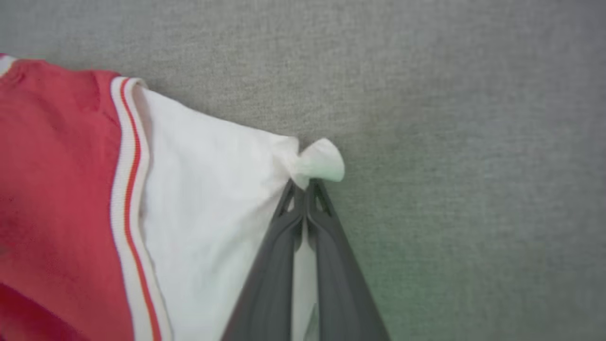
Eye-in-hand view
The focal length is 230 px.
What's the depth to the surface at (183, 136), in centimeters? 11.0 centimeters
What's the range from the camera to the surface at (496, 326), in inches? 3.7 inches
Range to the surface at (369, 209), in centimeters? 10.3 centimeters
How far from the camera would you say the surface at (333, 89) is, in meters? 0.107 meters
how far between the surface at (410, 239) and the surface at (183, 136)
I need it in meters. 0.114 meters
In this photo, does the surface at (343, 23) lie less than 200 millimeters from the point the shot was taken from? yes
